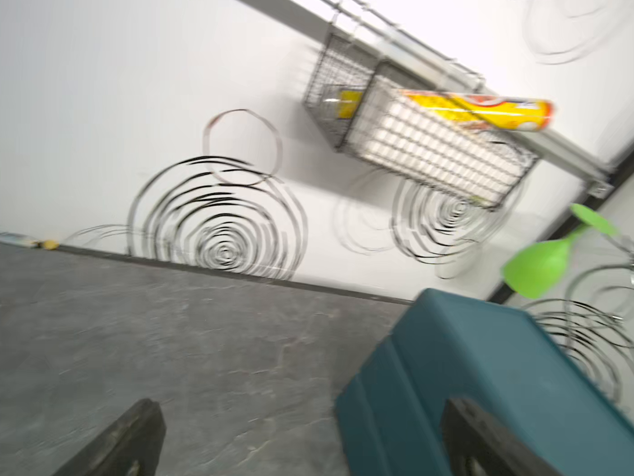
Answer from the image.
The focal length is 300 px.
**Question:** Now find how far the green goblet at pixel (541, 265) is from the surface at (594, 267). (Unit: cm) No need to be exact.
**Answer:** Around 26 cm, point to point.

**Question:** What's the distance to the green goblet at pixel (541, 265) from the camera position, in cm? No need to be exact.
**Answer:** I'd estimate 59 cm.

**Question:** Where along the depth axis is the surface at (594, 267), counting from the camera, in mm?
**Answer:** It's about 733 mm away.

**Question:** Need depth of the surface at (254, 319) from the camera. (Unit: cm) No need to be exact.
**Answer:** Looks like 49 cm.

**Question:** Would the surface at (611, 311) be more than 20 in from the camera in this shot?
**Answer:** Yes.

